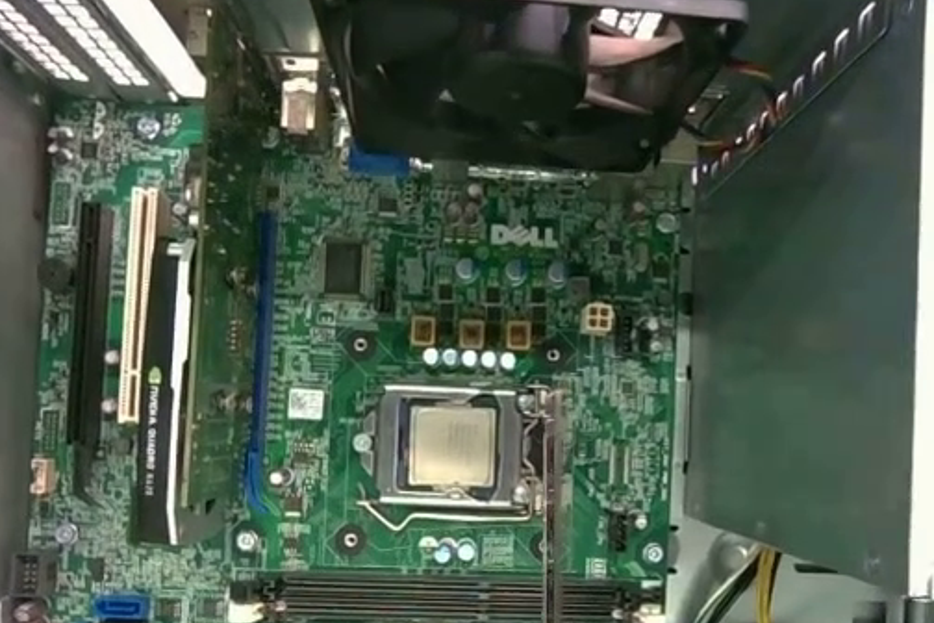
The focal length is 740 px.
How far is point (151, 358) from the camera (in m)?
0.211
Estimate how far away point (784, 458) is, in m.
0.216
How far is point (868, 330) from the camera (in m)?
0.174
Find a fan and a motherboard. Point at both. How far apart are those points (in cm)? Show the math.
Fan: pixel (497, 65), depth ~ 18.1 cm
Motherboard: pixel (356, 390), depth ~ 28.4 cm
Gap across the image ~ 9.5 cm
Depth gap = 28.4 - 18.1 = 10.3 cm
Distance = sqrt(gap across the image**2 + depth gap**2) = sqrt(9.5**2 + 10.3**2) = 14.0 cm
